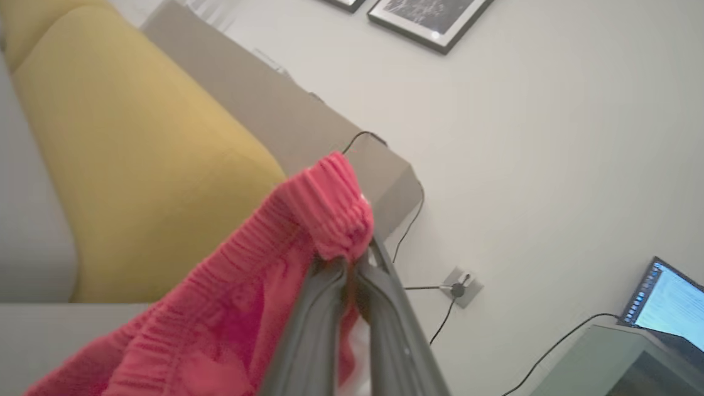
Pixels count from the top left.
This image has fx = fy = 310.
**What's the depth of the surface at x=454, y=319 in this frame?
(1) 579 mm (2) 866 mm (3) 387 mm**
2

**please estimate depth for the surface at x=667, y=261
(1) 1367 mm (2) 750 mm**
2

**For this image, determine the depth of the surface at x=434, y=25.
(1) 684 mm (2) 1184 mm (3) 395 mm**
2

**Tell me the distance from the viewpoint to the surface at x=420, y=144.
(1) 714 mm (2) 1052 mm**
2

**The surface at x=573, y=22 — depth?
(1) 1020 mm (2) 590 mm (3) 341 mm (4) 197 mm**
1

